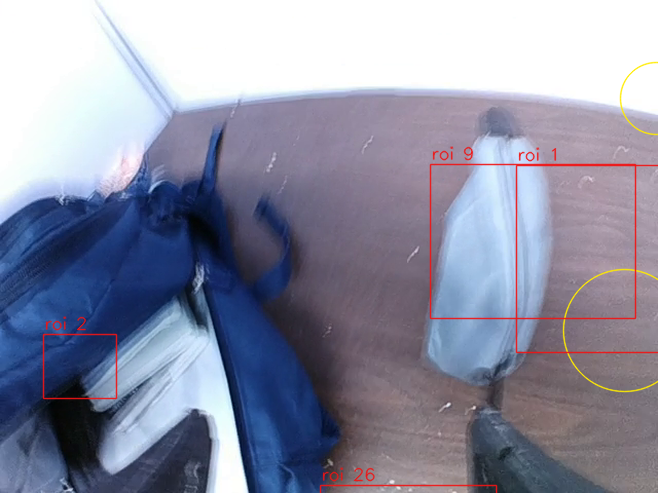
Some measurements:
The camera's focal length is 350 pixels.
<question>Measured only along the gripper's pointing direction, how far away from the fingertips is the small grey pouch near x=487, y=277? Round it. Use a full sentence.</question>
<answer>Along where the gripper points, the separation between its tips and the small grey pouch near x=487, y=277 is 12 centimeters.</answer>
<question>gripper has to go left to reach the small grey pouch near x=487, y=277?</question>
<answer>no</answer>
